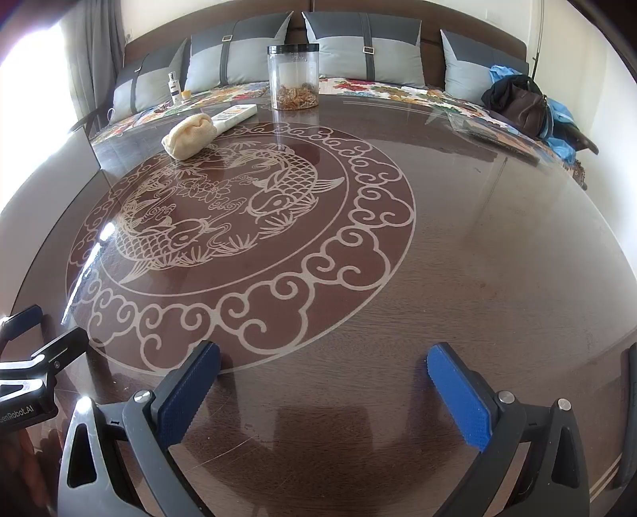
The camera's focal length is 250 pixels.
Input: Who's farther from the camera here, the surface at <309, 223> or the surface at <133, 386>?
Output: surface at <309, 223>
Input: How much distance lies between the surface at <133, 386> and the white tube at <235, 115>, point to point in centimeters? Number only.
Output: 34.6
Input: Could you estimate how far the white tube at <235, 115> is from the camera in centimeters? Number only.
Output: 28.4
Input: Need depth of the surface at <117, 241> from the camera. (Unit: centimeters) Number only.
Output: 16.3
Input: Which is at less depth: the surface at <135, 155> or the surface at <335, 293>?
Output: surface at <335, 293>
